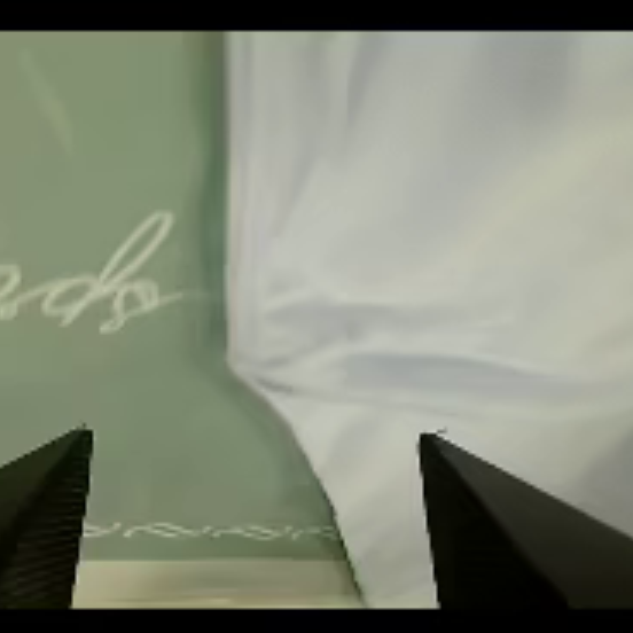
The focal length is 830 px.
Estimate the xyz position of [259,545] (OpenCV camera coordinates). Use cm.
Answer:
(-2.4, 9.7, 34.8)

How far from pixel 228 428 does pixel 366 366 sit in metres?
0.053

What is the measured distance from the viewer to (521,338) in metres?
0.306

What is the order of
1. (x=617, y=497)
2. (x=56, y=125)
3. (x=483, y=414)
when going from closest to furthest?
1. (x=56, y=125)
2. (x=483, y=414)
3. (x=617, y=497)

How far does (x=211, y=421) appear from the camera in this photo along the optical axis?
0.935 feet

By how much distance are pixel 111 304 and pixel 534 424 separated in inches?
7.55

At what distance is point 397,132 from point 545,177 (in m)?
0.055

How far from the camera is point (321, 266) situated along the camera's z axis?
252 millimetres

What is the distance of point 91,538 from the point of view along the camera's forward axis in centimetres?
30.9

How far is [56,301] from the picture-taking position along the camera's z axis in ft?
0.758

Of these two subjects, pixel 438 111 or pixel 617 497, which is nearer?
pixel 438 111

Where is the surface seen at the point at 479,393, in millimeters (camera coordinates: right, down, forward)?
(62, 30, 321)

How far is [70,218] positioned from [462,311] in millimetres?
136

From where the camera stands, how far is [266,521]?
337 mm

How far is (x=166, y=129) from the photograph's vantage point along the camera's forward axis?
20.7cm

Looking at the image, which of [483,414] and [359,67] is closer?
[359,67]

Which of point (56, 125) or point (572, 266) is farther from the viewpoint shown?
point (572, 266)

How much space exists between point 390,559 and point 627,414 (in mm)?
125

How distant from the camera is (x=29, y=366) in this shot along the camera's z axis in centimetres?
24.4

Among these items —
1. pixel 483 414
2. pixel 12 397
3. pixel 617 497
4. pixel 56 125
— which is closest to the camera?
pixel 56 125

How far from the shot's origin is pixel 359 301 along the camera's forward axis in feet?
0.874

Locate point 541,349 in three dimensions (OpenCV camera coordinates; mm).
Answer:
(84, 12, 314)

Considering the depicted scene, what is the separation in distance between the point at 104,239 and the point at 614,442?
0.258m
